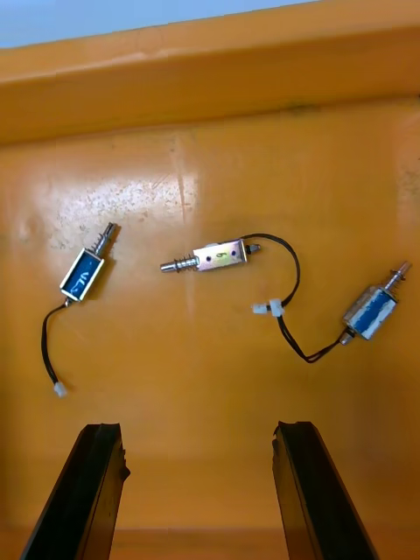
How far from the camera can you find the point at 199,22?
5.64 inches

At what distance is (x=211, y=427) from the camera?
225 millimetres

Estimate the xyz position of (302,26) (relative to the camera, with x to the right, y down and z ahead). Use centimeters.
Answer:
(4.1, -10.1, 14.0)

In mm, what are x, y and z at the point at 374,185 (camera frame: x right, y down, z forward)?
(103, -52, 204)

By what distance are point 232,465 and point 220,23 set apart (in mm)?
247

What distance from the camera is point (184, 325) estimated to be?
22.2cm

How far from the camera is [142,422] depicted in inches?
9.06

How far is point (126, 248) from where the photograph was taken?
0.222 metres

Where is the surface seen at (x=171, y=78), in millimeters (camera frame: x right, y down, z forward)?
(-14, -92, 162)

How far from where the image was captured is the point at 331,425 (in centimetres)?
21.7

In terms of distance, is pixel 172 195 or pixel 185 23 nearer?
pixel 185 23

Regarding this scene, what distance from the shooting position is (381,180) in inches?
7.99

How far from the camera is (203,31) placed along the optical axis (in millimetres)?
143

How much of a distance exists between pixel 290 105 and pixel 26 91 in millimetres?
142

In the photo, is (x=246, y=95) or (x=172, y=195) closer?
(x=246, y=95)

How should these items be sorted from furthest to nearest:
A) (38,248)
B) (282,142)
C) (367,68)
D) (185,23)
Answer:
(38,248) → (282,142) → (367,68) → (185,23)

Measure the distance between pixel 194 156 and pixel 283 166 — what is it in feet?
0.179

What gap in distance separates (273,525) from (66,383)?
168 mm

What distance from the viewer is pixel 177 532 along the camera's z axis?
232 millimetres

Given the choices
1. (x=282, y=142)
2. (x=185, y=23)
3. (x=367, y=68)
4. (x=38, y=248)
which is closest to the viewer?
(x=185, y=23)

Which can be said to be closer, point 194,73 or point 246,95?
point 194,73

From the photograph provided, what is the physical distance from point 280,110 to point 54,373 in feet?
0.736

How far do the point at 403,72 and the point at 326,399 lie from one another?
0.189 m
